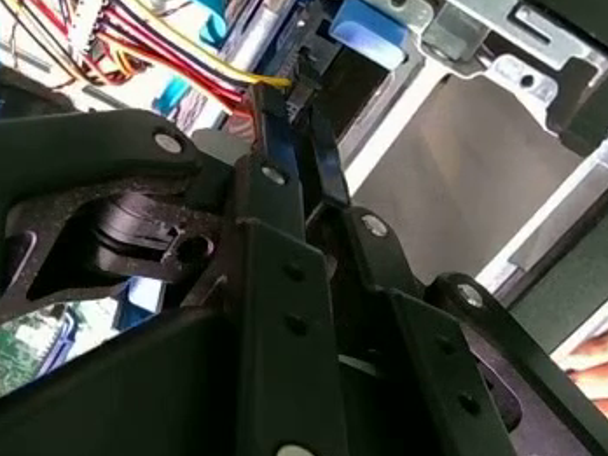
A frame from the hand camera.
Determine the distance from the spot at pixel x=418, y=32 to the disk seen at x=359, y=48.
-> 14 mm
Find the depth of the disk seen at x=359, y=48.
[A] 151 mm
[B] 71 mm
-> A
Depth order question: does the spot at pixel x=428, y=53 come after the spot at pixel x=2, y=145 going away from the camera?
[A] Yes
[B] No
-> A
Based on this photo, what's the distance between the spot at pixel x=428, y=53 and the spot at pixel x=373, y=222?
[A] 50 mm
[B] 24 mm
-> A
